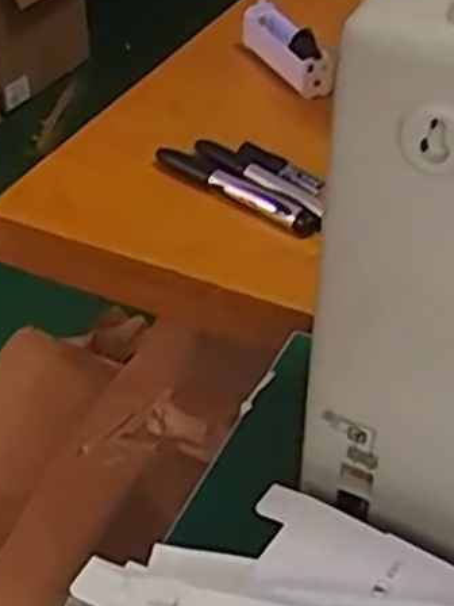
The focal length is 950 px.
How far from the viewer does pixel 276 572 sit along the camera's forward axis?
339mm

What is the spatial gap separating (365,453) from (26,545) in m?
0.677

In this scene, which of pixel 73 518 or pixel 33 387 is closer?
pixel 73 518

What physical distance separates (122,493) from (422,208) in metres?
0.687

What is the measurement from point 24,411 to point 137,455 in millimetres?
301

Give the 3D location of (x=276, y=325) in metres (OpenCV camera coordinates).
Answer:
(0.028, 0.012, 0.536)

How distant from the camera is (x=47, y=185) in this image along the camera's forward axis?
2.054 ft

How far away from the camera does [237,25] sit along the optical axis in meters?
0.783

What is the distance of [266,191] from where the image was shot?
596 mm

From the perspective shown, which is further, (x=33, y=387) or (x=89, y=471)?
(x=33, y=387)

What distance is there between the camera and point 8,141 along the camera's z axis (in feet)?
7.030

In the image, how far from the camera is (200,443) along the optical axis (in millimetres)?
1022

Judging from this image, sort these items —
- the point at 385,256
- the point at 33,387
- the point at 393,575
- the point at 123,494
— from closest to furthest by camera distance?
the point at 393,575, the point at 385,256, the point at 123,494, the point at 33,387

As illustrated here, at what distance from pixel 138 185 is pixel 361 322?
0.247 metres

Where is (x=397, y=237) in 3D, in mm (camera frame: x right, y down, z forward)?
(68, -26, 380)

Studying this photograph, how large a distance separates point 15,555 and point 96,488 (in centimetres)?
10.6

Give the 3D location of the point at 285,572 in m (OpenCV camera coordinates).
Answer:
(0.021, 0.096, 0.339)

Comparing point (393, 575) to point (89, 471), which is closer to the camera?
point (393, 575)

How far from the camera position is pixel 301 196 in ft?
1.932

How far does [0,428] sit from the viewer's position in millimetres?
1253

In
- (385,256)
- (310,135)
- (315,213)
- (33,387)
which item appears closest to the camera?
(385,256)

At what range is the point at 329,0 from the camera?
1.005m

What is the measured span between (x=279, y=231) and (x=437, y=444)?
202 mm
